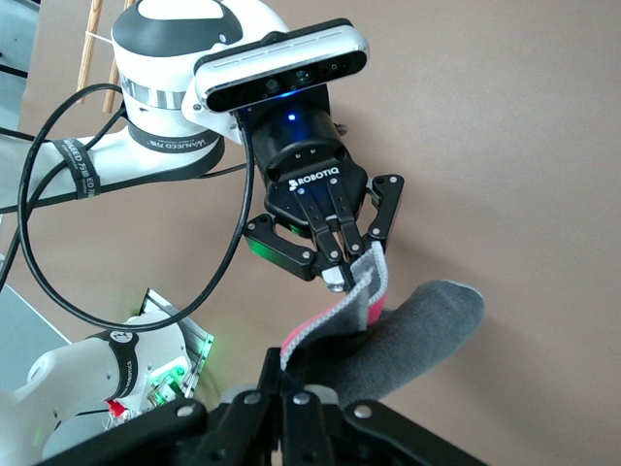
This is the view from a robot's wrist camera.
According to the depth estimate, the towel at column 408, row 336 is 199 mm from the camera.
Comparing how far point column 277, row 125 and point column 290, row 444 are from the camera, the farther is point column 277, row 125.
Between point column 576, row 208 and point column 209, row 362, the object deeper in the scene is point column 209, row 362.
